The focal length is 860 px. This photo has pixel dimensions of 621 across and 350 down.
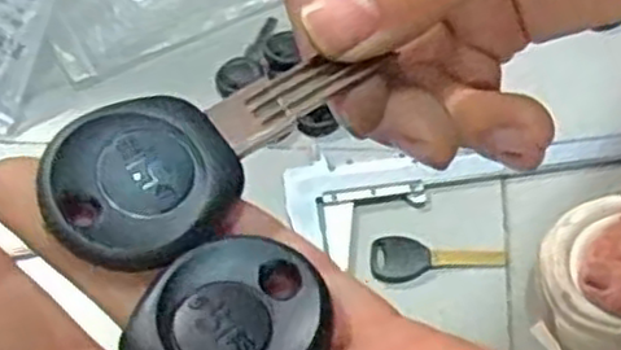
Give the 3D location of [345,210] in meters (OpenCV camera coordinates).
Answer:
(0.020, 0.021, 0.495)

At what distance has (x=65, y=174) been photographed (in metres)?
0.14

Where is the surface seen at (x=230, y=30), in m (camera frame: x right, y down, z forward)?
(-0.053, -0.097, 0.595)

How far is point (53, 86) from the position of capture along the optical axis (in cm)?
56.6

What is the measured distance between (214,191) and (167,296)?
2.0cm

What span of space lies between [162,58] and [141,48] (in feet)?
0.05

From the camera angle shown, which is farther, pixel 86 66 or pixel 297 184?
pixel 86 66

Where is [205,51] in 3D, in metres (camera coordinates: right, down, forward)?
(-0.069, -0.082, 0.588)

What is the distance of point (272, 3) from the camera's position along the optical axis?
1.970 feet

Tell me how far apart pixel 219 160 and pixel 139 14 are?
468 millimetres

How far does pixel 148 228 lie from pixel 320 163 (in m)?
0.38

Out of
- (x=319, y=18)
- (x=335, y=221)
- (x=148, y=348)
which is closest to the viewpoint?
(x=148, y=348)

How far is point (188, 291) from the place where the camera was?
0.459 feet

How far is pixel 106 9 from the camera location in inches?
23.48

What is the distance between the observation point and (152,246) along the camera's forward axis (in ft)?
0.47

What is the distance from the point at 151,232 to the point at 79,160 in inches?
0.67

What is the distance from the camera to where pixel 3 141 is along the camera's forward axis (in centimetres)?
55.5

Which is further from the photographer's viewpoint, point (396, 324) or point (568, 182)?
point (568, 182)

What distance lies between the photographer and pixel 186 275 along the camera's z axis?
14.1 centimetres

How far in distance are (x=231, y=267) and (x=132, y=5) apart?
48.7 centimetres

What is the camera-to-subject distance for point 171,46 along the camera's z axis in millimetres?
586

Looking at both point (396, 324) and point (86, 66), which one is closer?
point (396, 324)

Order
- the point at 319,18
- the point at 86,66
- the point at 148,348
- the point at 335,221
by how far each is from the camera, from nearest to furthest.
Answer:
the point at 148,348, the point at 319,18, the point at 335,221, the point at 86,66
